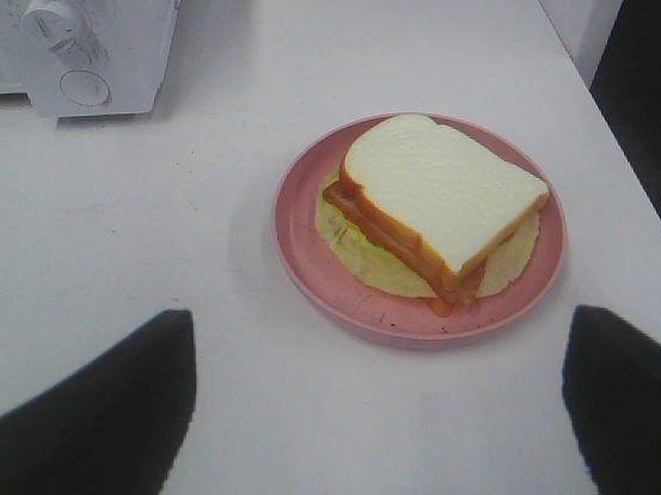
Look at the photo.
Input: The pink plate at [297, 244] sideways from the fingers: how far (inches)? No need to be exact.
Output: Maybe 2 in left.
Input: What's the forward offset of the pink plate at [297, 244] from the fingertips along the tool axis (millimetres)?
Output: 289 mm ahead.
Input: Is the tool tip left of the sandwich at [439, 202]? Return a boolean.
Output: True
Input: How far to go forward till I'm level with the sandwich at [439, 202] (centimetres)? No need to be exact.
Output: Approximately 27 cm.
